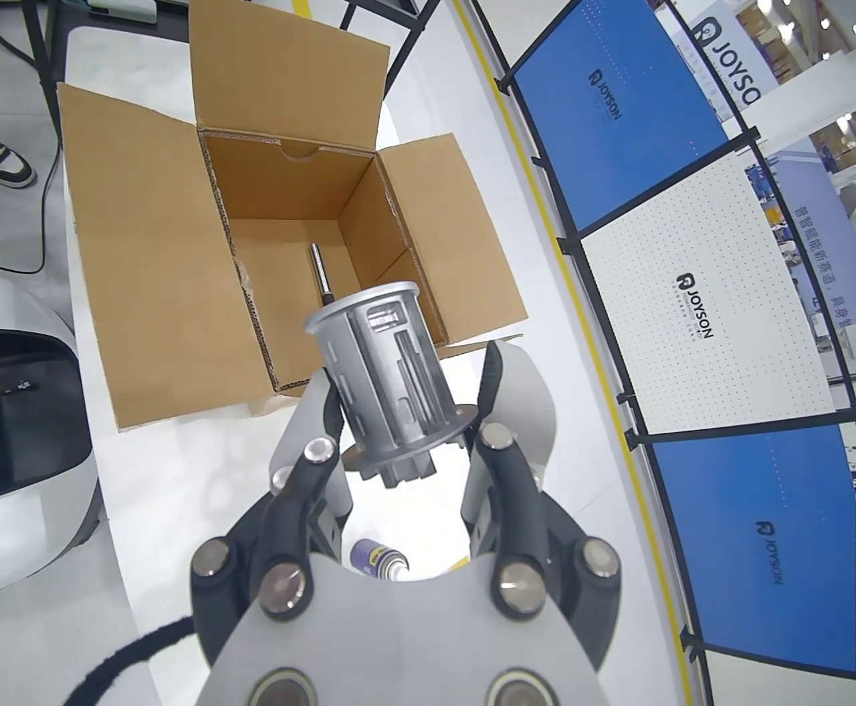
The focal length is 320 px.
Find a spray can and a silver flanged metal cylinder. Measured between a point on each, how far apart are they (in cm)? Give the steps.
Spray can: at (378, 557), depth ≈ 39.4 cm
Silver flanged metal cylinder: at (384, 375), depth ≈ 10.6 cm
Gap in the image plane ≈ 24.1 cm
Depth gap = 39.4 - 10.6 = 28.8 cm
Total distance = sqrt(gap in the image plane^2 + depth gap^2) = sqrt(24.1^2 + 28.8^2) = 37.6 cm
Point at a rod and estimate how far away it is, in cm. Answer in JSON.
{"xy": [321, 267], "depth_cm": 51.8}
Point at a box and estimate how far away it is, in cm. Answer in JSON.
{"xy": [134, 234], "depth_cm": 25.4}
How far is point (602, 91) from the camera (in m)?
1.964
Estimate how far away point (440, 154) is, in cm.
47.2
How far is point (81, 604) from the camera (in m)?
0.720
